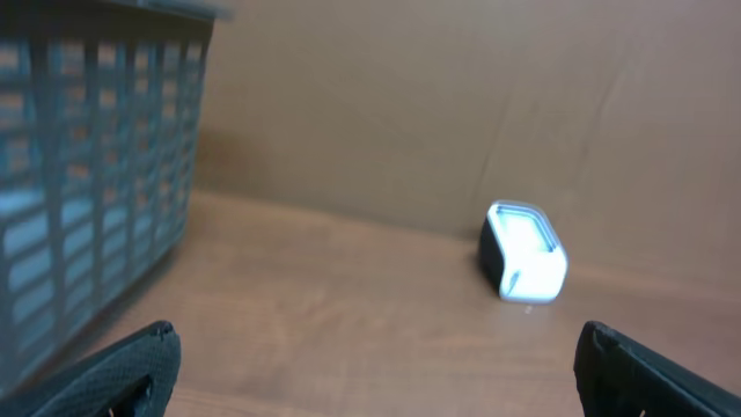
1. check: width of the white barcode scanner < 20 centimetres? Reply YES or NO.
YES
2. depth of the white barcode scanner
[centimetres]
48.3
